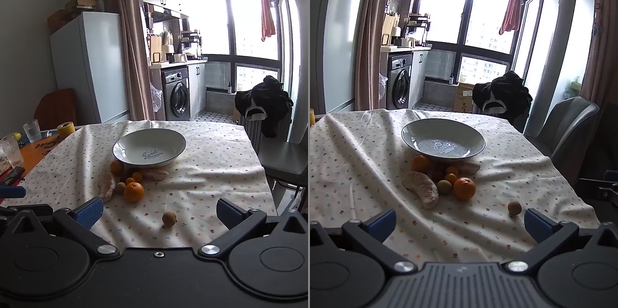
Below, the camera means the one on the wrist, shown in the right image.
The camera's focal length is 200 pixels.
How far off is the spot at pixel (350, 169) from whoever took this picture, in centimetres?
35.9 centimetres
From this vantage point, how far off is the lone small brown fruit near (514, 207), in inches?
13.3 inches
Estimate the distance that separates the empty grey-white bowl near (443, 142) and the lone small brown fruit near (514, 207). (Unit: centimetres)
26.4 centimetres
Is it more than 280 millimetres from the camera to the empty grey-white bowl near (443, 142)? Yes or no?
yes
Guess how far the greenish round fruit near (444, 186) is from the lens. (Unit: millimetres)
352 millimetres
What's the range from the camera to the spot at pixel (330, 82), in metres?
0.874 metres
